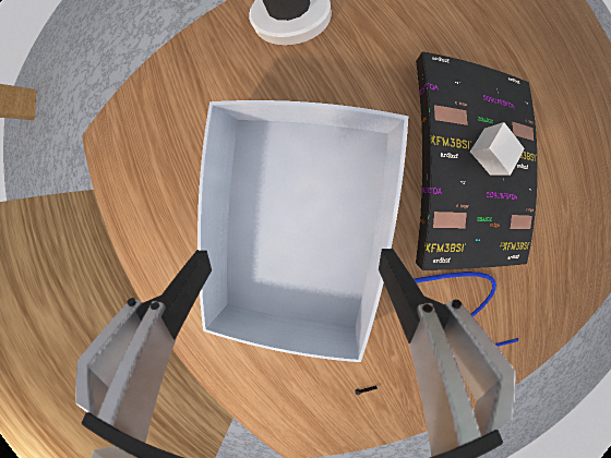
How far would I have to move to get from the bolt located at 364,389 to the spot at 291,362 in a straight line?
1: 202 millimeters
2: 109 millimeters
2

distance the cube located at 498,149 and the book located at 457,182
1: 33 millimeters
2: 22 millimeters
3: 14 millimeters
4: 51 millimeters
4

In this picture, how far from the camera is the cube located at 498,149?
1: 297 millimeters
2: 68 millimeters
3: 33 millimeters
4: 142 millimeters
4

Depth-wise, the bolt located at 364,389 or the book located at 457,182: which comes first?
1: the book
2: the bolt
1

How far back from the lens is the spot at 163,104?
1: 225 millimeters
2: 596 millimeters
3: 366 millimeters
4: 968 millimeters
1

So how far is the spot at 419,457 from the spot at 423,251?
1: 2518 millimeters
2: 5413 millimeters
1

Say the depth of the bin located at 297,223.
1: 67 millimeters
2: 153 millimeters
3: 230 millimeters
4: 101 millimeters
3

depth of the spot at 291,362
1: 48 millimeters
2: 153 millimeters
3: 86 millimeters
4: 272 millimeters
4

